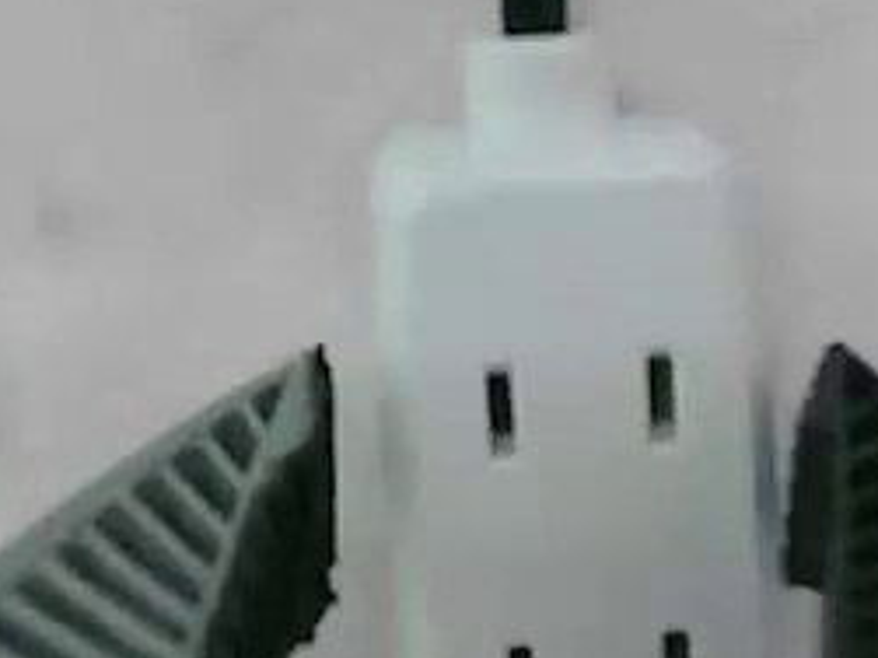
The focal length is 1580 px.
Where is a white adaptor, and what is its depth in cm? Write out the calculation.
Location: (578, 418)
Edge pixels: (385, 413), (758, 386)
Size in pixels = √((758 - 385)² + (413 - 386)²) = 374 px
Real size ≈ 2.8 cm
Distance from the camera = focal length × real size / size in pixels = 1580 × 2.8 / 374 = 11.8 cm
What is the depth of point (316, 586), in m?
0.119
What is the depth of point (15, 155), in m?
0.142
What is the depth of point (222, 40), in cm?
13.6
